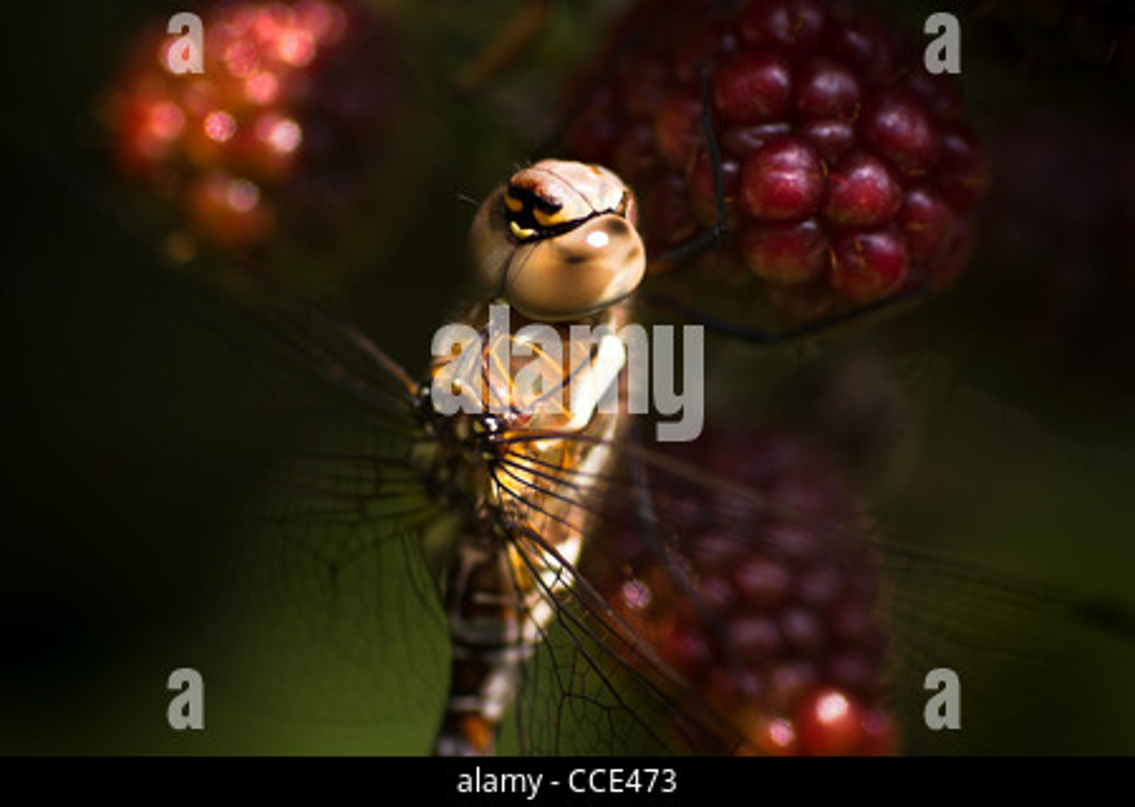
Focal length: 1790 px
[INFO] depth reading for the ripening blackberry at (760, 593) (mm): 90
